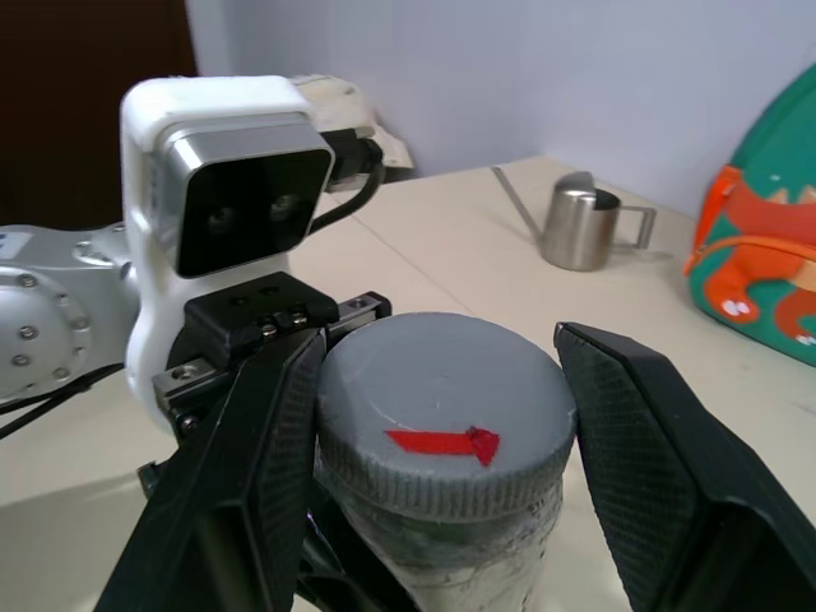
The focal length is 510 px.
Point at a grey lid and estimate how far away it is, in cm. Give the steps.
Pixel: (431, 370)
Opposite edges: (320, 417), (574, 417)
Size in pixels = 574 - 320 = 254 px
Physical size ≈ 4.3 cm
Depth = focal length * physical size / size in pixels = 510 * 4.3 / 254 = 8.6 cm
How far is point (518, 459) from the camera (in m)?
0.076
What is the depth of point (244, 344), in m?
0.133
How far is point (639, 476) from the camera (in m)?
0.069
